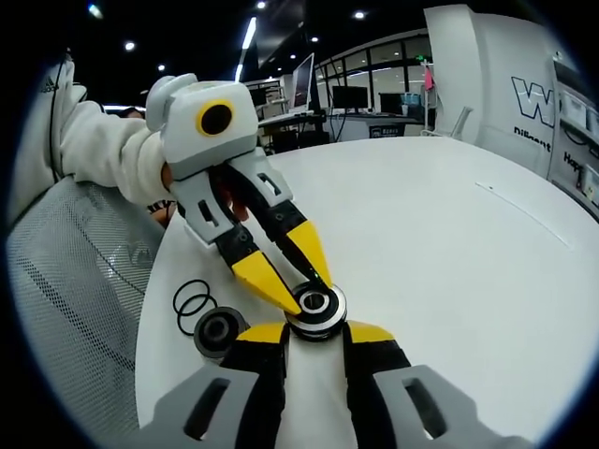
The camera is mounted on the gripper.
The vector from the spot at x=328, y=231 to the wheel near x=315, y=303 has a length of eleven centimetres.
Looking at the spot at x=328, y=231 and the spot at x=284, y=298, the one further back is the spot at x=328, y=231.
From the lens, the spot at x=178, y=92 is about ten centimetres away.
